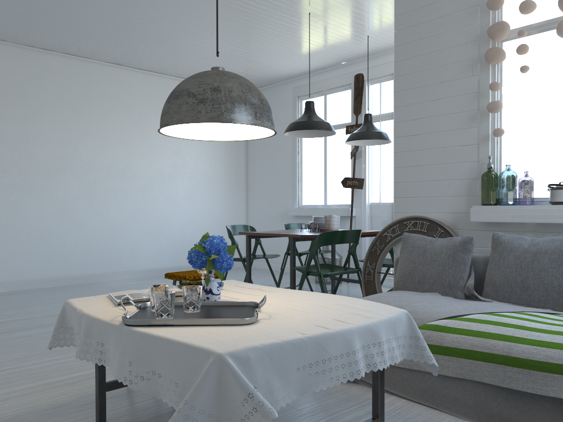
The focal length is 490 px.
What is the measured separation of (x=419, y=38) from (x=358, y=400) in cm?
332

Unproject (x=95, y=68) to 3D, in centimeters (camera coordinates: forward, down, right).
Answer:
(805, -250, -307)

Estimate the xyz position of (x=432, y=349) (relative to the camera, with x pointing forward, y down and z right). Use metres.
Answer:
(2.91, 0.77, 0.90)

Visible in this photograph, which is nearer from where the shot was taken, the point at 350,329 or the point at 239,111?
the point at 350,329

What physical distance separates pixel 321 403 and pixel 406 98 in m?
3.01

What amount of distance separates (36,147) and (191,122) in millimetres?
6232

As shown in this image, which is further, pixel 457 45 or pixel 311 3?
pixel 311 3

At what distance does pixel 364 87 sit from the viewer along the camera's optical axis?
26.1 ft

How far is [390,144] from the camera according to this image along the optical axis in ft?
25.2

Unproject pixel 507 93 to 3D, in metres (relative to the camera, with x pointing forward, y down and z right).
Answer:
(4.07, -1.05, 1.88)

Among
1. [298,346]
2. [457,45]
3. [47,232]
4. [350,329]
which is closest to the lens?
[298,346]

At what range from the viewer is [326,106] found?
28.4ft

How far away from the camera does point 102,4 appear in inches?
230

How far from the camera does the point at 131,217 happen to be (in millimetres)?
8510

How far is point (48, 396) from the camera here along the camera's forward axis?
123 inches

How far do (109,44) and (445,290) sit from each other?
611cm

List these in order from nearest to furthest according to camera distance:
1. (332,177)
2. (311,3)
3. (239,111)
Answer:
(239,111)
(311,3)
(332,177)

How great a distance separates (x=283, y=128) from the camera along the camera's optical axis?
939 centimetres

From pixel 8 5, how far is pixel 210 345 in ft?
19.7

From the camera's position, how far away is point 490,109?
393 cm

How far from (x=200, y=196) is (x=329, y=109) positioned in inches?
117

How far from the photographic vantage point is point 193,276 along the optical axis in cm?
474

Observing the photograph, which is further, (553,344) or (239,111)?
(553,344)
